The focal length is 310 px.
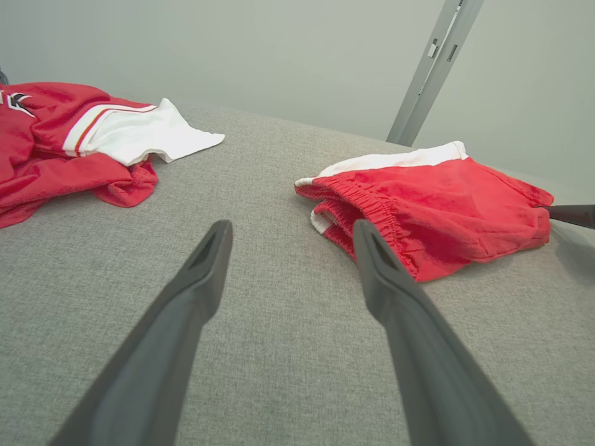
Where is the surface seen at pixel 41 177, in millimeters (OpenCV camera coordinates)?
(-184, -33, 203)

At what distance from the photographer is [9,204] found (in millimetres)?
192

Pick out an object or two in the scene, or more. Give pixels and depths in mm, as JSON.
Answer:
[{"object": "shorts", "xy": [432, 211], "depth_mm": 218}]

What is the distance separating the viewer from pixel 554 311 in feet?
0.83

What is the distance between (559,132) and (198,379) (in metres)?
1.02

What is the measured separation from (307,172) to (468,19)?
0.60m

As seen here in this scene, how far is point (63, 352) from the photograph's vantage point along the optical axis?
154 mm

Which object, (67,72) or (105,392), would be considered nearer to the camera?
(105,392)

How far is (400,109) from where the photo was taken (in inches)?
29.45

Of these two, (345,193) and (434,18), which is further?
(434,18)

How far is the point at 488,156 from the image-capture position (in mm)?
831

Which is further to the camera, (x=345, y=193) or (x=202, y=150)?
(x=202, y=150)

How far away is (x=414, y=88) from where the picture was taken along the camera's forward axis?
0.72 metres

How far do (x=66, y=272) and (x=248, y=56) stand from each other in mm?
627

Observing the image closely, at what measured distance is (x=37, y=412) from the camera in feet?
0.44

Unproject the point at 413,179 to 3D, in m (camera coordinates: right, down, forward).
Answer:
(0.098, -0.037, 0.262)

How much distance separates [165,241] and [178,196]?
2.04 inches

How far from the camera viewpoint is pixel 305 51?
2.161ft
